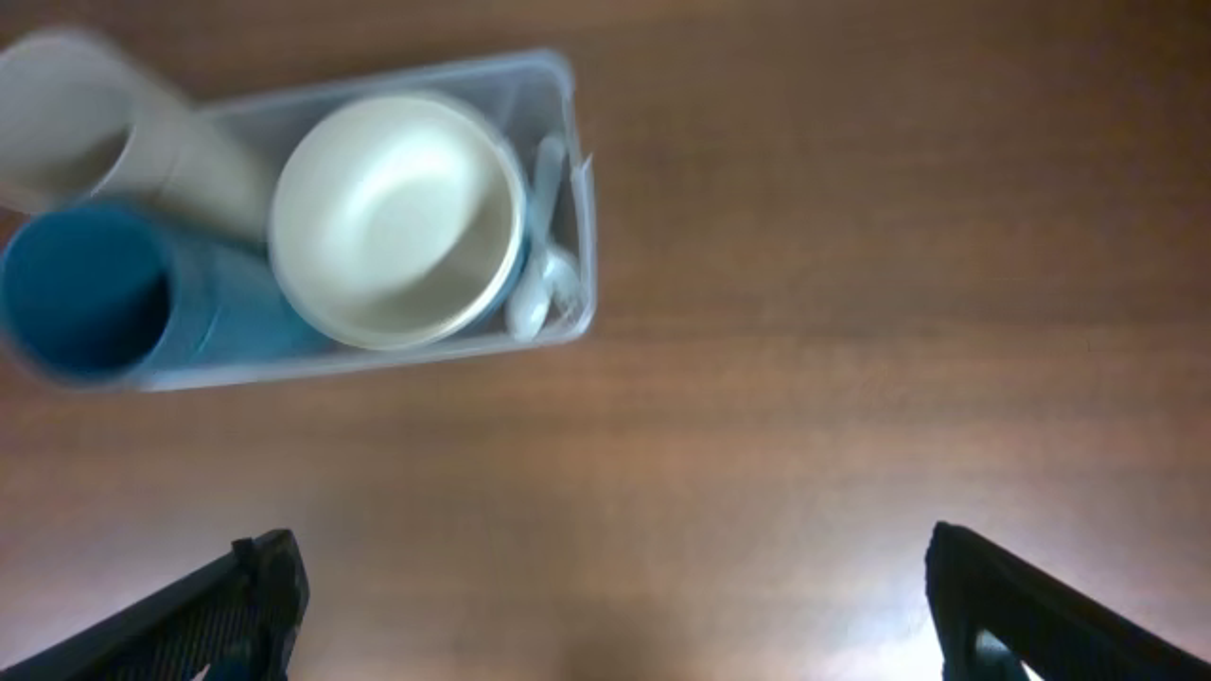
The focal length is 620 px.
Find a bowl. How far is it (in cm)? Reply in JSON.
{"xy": [398, 218], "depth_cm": 46.6}
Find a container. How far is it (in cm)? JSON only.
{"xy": [515, 86], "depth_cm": 43.0}
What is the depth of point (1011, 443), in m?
0.439
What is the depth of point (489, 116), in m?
0.471
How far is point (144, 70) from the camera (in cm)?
53.3
